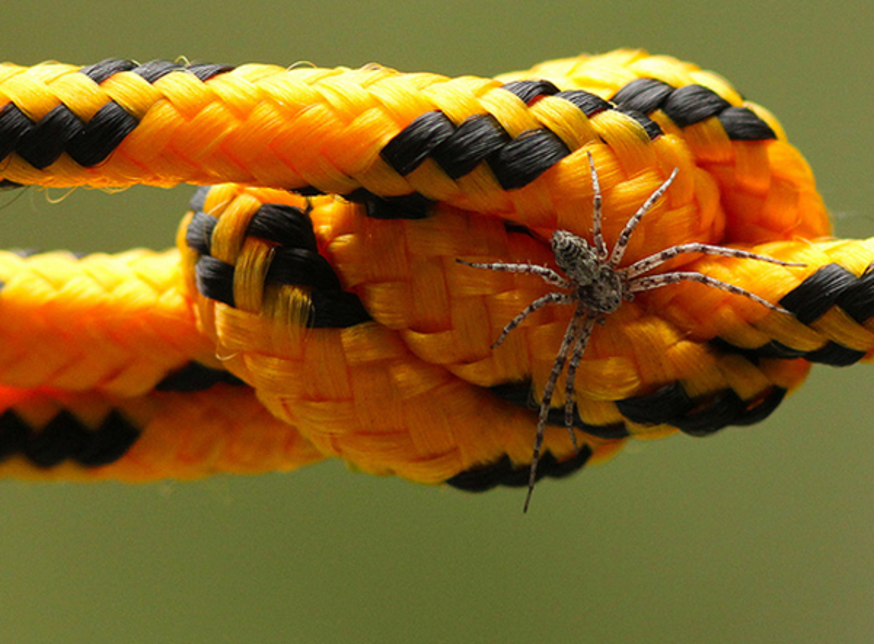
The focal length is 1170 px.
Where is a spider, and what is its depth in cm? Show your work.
Location: (602, 293)
Edge pixels: (523, 509), (678, 171)
Span in the image = √((678 - 523)² + (509 - 171)²) = 372 px
True span ≈ 2.4 cm
Distance = focal length · true span / span in the image = 1170 · 2.4 / 372 = 7.5 cm
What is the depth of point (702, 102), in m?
0.076
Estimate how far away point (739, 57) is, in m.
0.103
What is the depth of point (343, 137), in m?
0.072
